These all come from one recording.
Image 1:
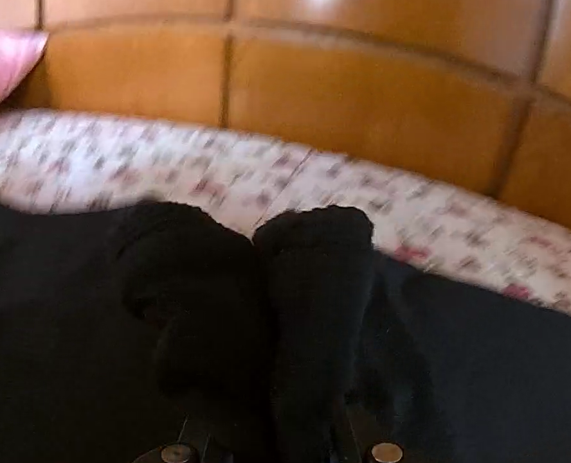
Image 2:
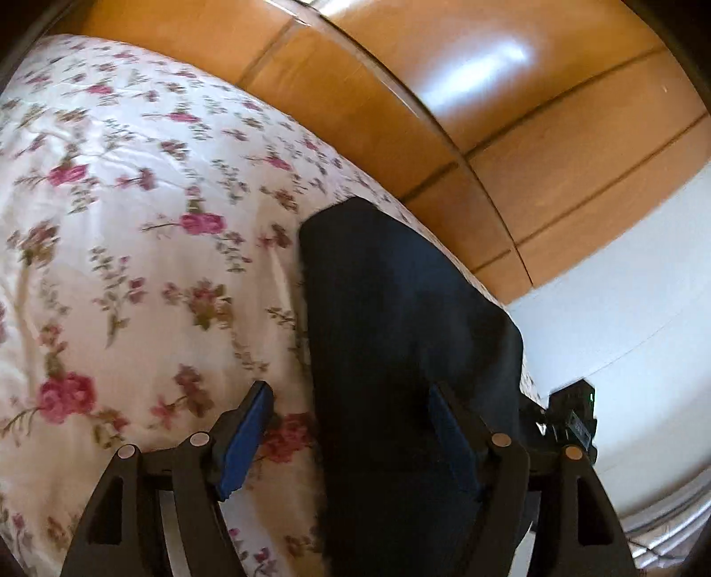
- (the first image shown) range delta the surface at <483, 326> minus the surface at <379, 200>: -0.154 m
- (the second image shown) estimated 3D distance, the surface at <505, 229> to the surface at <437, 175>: 0.285 m
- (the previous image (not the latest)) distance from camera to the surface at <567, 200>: 0.441 m
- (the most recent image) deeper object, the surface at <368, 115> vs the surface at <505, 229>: the surface at <505, 229>
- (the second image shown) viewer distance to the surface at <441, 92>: 0.292 m
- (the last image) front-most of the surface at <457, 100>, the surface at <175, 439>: the surface at <175, 439>
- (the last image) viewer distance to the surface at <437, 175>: 0.431 m
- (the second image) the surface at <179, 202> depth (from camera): 0.130 m
